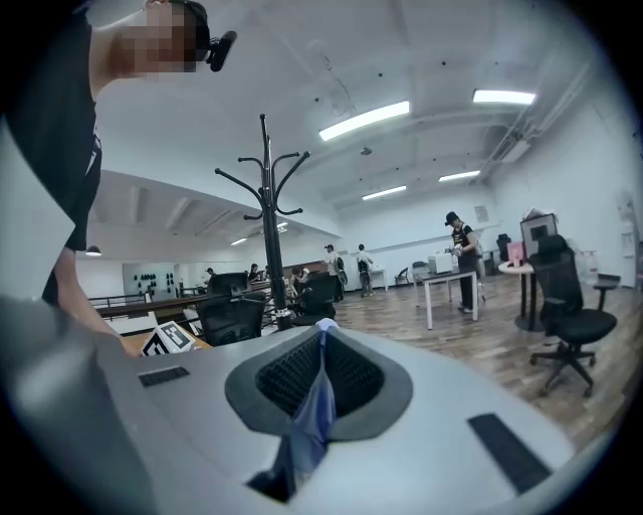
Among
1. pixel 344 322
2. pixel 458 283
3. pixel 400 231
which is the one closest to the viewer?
pixel 344 322

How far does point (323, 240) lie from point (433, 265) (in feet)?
14.523

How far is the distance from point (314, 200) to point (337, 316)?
306.4 centimetres

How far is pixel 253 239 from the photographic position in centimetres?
590.9

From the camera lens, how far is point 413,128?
2.093m

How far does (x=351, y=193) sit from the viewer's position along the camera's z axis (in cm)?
440.4

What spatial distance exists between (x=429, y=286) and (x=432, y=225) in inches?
77.81

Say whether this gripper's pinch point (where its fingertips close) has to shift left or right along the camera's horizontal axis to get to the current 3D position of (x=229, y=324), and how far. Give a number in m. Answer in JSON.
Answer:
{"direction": "left", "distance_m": 0.667}

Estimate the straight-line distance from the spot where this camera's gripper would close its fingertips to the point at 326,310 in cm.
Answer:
227.9

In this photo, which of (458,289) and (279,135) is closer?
(279,135)

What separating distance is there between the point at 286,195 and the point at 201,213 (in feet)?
12.253

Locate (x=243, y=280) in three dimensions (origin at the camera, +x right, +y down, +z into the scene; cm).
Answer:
(-62.6, 19.0, 110.0)

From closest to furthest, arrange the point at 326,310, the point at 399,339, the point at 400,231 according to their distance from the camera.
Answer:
the point at 399,339
the point at 326,310
the point at 400,231

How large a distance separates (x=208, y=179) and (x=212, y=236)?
5259 millimetres

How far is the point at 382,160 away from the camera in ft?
10.605

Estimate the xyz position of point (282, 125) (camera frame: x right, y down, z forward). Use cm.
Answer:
(-71.1, -228.1, 211.6)

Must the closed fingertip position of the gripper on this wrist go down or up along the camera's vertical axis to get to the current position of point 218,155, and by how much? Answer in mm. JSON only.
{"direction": "up", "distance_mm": 1431}

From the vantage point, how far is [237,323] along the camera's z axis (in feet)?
3.209

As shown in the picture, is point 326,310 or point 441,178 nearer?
point 326,310

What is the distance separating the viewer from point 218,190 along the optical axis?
158.7 centimetres

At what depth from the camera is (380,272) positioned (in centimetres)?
515.4

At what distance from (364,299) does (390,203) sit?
11.049ft

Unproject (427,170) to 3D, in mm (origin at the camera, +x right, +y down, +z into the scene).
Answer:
(3007, -2470, 3537)

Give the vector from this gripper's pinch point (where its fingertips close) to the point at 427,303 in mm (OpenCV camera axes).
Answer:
(1447, 604, 1705)

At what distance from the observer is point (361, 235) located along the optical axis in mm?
5417

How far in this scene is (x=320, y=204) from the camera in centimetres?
437.5

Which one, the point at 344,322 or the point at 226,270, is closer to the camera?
the point at 344,322
